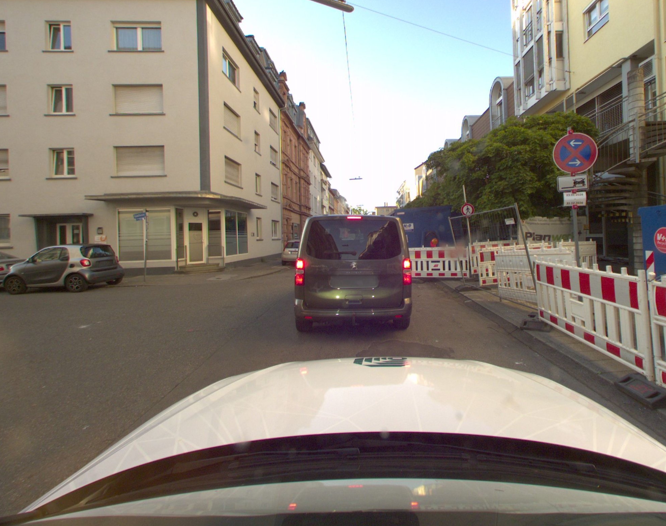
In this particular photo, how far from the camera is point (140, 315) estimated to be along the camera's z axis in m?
7.60

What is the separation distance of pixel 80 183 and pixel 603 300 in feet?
61.8

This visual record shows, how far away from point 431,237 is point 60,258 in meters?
12.5

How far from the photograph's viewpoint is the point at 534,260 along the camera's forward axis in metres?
4.73

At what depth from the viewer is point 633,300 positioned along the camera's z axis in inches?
110

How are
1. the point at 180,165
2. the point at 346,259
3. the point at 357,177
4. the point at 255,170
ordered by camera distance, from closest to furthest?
the point at 346,259, the point at 180,165, the point at 255,170, the point at 357,177

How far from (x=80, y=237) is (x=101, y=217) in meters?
3.62

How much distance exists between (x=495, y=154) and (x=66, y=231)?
60.0ft

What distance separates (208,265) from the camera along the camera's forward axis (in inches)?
646

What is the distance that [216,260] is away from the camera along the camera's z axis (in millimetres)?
16895

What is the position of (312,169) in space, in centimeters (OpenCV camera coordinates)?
(-237, -1209, 4257)

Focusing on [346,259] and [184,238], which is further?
[184,238]

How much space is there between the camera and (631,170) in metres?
7.30

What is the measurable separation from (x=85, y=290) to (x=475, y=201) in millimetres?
13130

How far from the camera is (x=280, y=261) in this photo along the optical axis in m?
22.1

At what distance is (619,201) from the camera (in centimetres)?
822

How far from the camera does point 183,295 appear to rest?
32.4 feet

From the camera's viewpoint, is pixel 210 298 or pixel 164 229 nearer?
pixel 210 298

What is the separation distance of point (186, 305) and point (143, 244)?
8.69 m

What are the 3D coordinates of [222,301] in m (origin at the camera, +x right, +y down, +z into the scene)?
(-2.66, 0.90, 8.65)

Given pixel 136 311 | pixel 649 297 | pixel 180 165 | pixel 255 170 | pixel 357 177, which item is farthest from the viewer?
pixel 357 177

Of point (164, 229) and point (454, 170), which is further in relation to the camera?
point (164, 229)

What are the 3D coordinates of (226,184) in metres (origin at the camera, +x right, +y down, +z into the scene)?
(-5.23, -3.95, 17.15)
